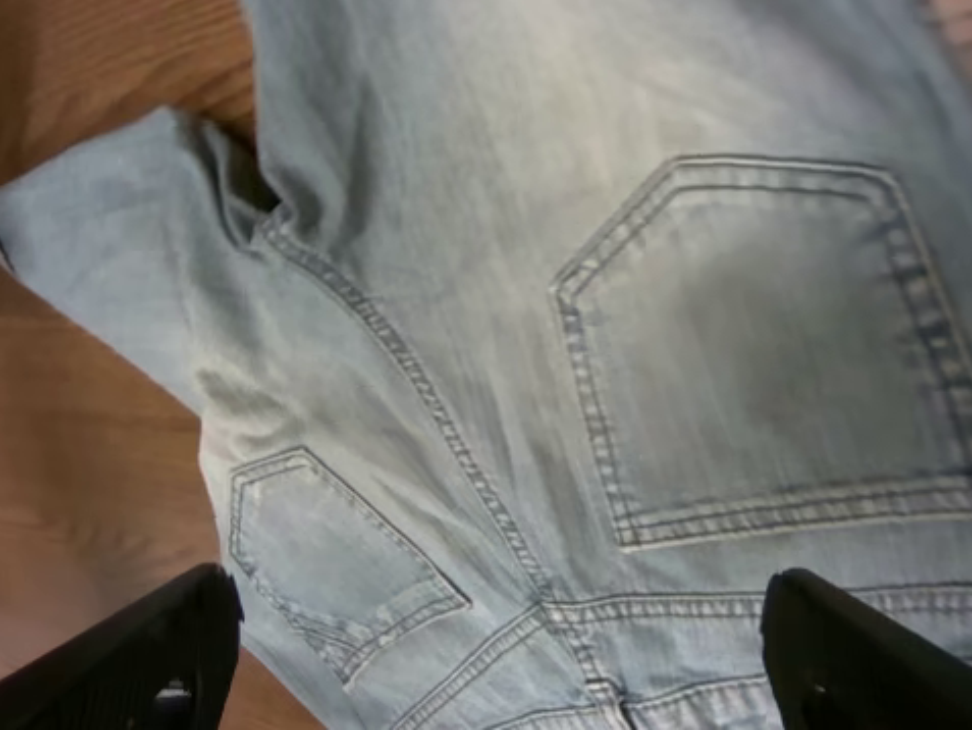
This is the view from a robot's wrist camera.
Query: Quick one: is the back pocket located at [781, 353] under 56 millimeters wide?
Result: No.
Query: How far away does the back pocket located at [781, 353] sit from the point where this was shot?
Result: ~8.8 inches.
